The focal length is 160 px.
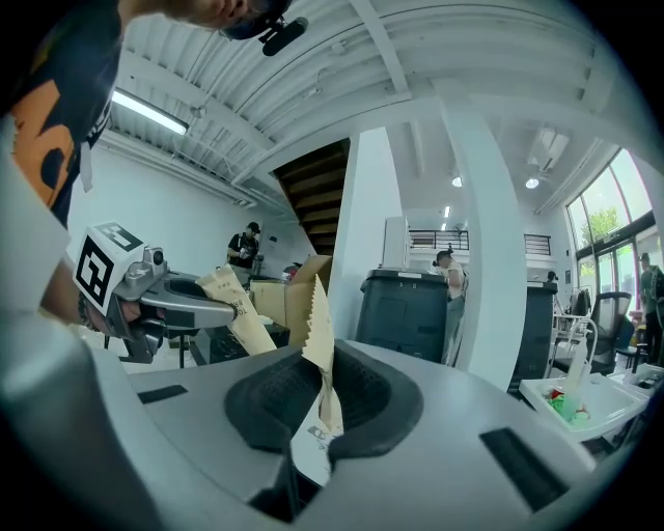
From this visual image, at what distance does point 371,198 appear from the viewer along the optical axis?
1535mm

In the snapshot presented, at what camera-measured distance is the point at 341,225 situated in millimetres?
1174

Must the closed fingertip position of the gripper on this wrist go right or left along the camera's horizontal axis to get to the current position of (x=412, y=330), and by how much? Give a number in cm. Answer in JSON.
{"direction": "right", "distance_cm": 48.7}

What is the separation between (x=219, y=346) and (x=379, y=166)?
232.1cm

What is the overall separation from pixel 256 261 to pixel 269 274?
543 millimetres

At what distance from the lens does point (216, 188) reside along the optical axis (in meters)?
2.519

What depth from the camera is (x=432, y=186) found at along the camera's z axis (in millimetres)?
4338

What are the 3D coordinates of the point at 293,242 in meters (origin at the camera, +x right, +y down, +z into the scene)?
(-1.023, -0.538, 4.228)

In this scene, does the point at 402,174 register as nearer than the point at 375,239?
No

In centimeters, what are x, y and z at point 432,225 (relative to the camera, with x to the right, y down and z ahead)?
(399.3, -141.2, 540.4)

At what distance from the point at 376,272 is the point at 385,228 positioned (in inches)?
50.88

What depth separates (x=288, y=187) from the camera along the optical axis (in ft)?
8.059

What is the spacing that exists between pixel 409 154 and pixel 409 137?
21.55 inches

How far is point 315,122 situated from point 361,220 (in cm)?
114.8

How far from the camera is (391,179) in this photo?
7.926 feet

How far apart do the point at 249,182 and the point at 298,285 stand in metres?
2.553

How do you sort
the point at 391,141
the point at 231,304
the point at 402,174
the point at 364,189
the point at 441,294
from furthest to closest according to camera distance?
the point at 402,174 > the point at 391,141 > the point at 364,189 > the point at 441,294 > the point at 231,304

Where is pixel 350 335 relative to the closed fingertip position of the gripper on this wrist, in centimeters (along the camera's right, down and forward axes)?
(17.7, 57.5, 113.9)

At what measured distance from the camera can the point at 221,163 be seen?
2203 mm

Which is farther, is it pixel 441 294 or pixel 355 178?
pixel 355 178

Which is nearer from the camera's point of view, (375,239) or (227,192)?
(375,239)

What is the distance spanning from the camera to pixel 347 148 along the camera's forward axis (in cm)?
156.7

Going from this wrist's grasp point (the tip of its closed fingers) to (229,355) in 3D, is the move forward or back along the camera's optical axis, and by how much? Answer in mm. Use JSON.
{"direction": "forward", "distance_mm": 495}

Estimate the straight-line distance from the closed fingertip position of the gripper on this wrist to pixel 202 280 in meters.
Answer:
0.153

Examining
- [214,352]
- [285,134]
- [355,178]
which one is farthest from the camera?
[285,134]

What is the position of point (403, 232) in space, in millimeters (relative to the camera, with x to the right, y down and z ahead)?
(952, -376, 1911)

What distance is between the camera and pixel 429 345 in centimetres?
75.4
